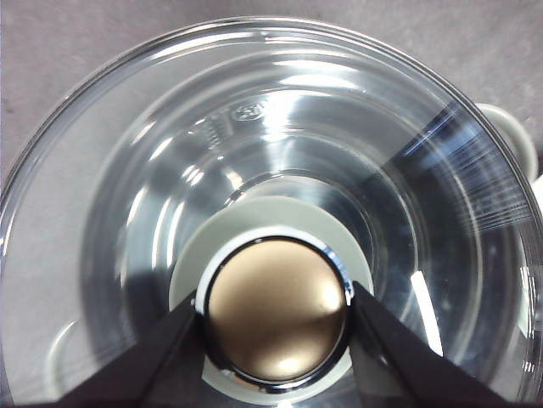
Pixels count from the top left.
- Estimate the real-world distance between the point at (x=506, y=224) and the point at (x=107, y=336). (Unit: meters) No need to be exact.
- The distance from the point at (x=506, y=224) to the point at (x=107, y=336) is 0.21 m.
- Taking depth into account, what's the distance between the point at (x=177, y=277) and the point at (x=25, y=118) (meters)? No need to be exact.
- The segment joining the point at (x=177, y=277) and the point at (x=25, y=118) has a length of 0.32 m.
- What's the depth of the point at (x=107, y=336) in this frame (meters)? No need to be exact.
- The point at (x=107, y=336) lies at roughly 0.21 m from the camera.
- camera to the point at (x=372, y=252) distance pls
(Unit: meters) No need to be exact.
- In camera coordinates, the point at (x=372, y=252) has a depth of 0.30 m.
- Please estimate how far the point at (x=209, y=112) lies from the point at (x=222, y=220). (Unit: meters) No need to be exact.
- A straight line from the point at (x=209, y=112) to the point at (x=222, y=220) would be 0.10 m long.
